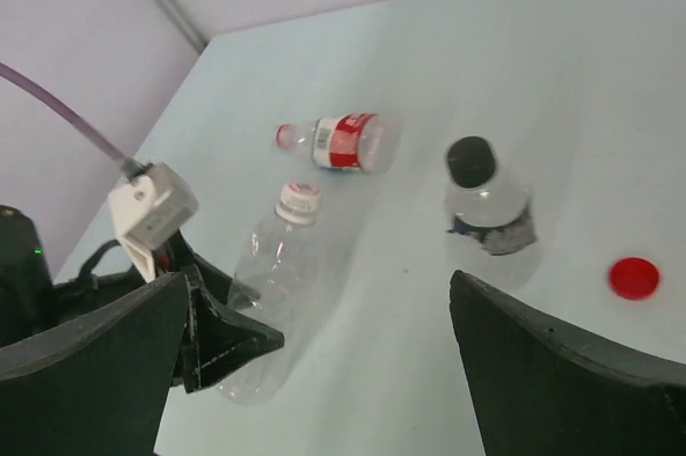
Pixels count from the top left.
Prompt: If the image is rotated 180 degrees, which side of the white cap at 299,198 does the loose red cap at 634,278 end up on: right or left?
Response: left

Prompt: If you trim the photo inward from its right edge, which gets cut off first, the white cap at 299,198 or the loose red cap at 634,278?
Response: the loose red cap

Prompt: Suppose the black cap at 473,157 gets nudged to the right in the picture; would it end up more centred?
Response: no

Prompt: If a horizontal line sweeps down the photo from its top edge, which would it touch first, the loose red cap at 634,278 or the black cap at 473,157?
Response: the black cap

